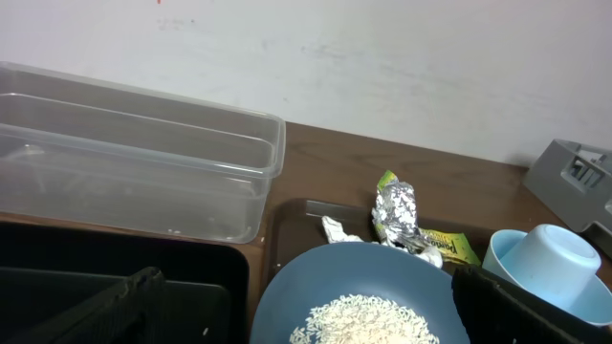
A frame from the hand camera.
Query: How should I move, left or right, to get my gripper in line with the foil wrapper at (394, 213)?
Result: The foil wrapper at (394, 213)? right.
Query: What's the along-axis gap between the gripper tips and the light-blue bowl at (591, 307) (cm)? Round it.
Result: 15 cm ahead.
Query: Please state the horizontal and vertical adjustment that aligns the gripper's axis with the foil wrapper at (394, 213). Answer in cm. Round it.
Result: The gripper should go 10 cm right and 13 cm down.
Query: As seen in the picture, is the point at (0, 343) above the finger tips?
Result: No.
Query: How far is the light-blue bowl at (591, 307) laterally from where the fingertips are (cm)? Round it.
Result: That's 28 cm right.
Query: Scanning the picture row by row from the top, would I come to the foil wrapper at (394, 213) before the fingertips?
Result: Yes.
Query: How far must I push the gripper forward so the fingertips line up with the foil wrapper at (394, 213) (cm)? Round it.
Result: About 24 cm, forward only.
